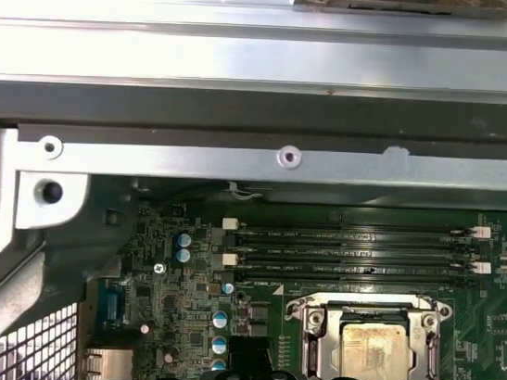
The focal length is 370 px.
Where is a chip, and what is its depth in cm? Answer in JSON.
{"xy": [376, 345], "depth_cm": 21.5}
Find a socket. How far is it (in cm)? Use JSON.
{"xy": [295, 311], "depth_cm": 22.2}
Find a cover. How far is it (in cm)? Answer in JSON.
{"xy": [372, 310], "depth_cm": 22.0}
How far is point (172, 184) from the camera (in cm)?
16.5
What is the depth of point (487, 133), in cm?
7.7
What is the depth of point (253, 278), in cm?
22.1
